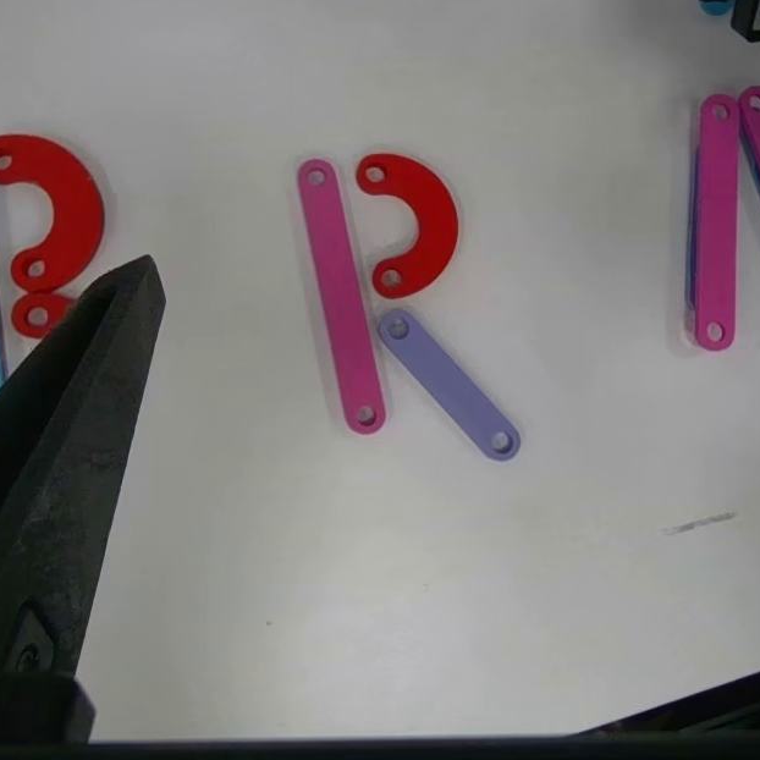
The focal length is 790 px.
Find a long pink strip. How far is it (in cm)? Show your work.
Pixel: (712, 260)
Endpoints: (711, 350), (718, 96)
Apparent size = √((718 − 711)² + (350 − 96)²) = 254 px
True size ≈ 13.2 cm
Distance = focal length × true size / apparent size = 790 × 13.2 / 254 = 41.1 cm
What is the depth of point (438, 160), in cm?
38.4
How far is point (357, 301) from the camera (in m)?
0.362
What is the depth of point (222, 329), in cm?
35.7
